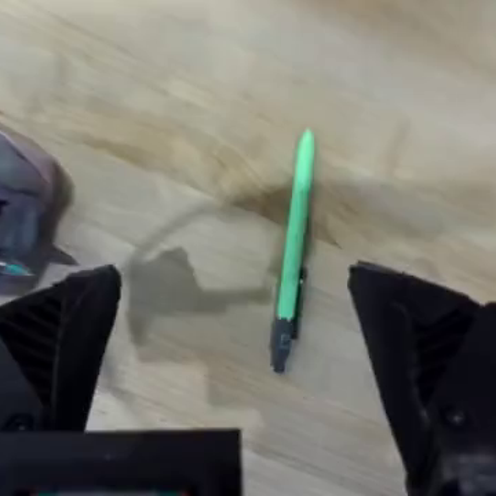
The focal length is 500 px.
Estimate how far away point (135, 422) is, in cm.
31.0
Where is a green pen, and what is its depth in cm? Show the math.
Pixel: (285, 325)
Edge pixels: (279, 372), (312, 132)
Size in the image = sqrt((312 - 279)**2 + (372 - 132)**2) = 242 px
Actual size ~ 14.5 cm
Depth = focal length * actual size / size in the image = 500 * 14.5 / 242 = 30.0 cm
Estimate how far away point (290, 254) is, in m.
0.300
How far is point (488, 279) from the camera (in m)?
0.308
